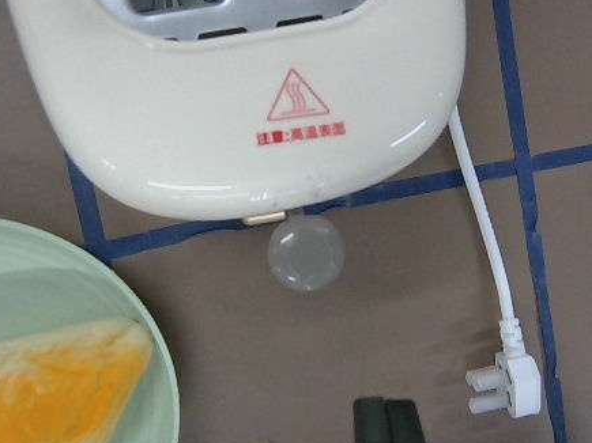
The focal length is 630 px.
Input: Depth estimate for the spot at <304, 36>, please. Measure in centimetres. Answer in a sentence.
Output: The distance between the lens and the spot at <304, 36> is 17.4 centimetres.
Input: I'd like to know the distance between the plug at <506, 383> and the spot at <478, 321>. Measure in centimetres. Answer in a sentence.
Output: The direct distance between the plug at <506, 383> and the spot at <478, 321> works out to 3.8 centimetres.
Input: What's the camera depth reading for the plug at <506, 383>? Measure in centimetres. Answer in a sentence.
Output: The camera is separated from the plug at <506, 383> by 35.1 centimetres.
Input: Would the spot at <554, 68> be more than 60 centimetres from the camera in this shot? (yes/no)
Output: No
